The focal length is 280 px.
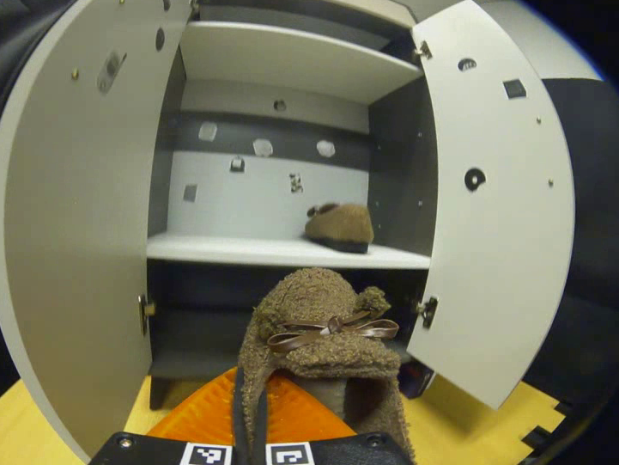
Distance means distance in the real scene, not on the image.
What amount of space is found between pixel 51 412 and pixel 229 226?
0.55m

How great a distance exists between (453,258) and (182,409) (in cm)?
39.8

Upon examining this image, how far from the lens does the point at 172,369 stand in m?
0.29

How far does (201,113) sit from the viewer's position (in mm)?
533

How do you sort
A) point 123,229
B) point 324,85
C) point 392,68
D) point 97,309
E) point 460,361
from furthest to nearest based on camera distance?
point 324,85 → point 392,68 → point 460,361 → point 123,229 → point 97,309

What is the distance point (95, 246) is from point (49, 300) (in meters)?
0.07

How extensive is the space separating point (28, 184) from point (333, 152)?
2.051 ft

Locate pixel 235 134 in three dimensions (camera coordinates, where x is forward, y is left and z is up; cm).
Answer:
(56.6, 15.6, 25.3)

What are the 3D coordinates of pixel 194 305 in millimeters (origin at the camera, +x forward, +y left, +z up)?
(529, 242, -178)

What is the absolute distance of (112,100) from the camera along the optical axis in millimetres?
151

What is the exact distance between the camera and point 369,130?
0.66m

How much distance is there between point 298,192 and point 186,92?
382mm

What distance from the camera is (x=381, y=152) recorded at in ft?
2.00

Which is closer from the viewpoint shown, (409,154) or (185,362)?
(185,362)

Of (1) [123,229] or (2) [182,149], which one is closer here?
(1) [123,229]

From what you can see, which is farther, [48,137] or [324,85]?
[324,85]

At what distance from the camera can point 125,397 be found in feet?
0.61

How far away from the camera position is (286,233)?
2.096ft

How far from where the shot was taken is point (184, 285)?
518 mm

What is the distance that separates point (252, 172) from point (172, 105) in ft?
0.80

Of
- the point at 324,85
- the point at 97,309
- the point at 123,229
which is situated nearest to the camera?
the point at 97,309

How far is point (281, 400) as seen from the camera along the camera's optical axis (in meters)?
0.10

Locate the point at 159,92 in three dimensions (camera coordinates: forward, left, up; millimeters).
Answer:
(269, 178, 210)
